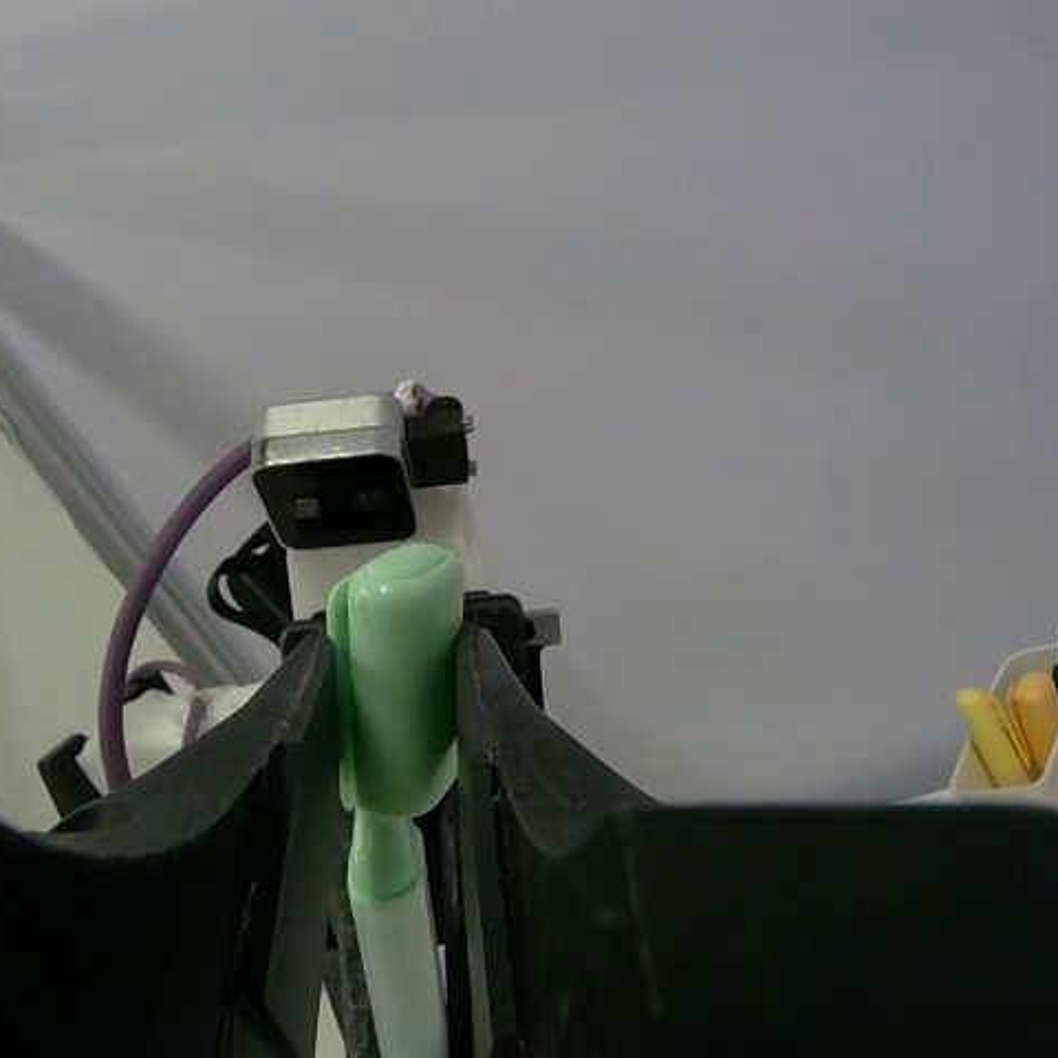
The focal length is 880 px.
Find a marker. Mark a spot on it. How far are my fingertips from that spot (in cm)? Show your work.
Where the fingertips would meet: pixel (401, 648), depth: about 14.9 cm
Marker: pixel (1037, 710), depth: about 40.2 cm
Forward = object depth - fingertip depth = 40.2 - 14.9 = 25.3 cm
Right of the fingertips: about 28.8 cm
Down from the fingertips: about 6.3 cm
Total distance = sqrt(forward^2 + right^2 + down^2) = sqrt(25.3^2 + 28.8^2 + 6.3^2) = 38.8 cm
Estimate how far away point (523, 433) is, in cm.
63.2
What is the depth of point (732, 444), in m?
0.585
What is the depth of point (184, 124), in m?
0.605
